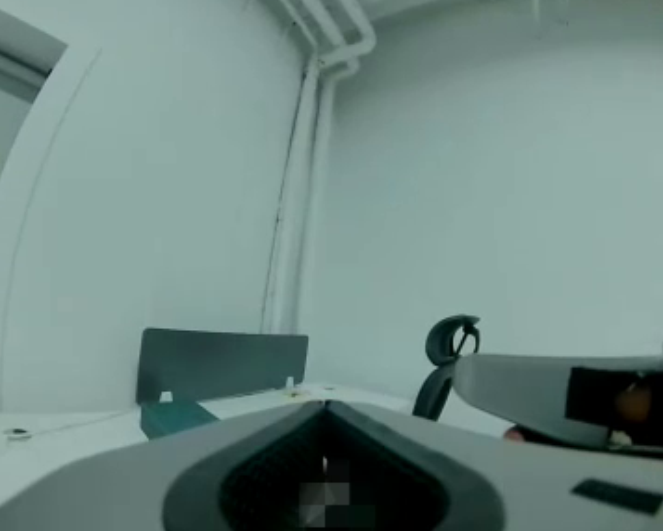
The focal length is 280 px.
What distance separates the spot at pixel (409,247) from the camera, in metres? 1.35 m
Which is nearer to the camera, would you say: the box or the spot at pixel (246,247)? (Use "NOT_FOUND" if it's out of view.) the box
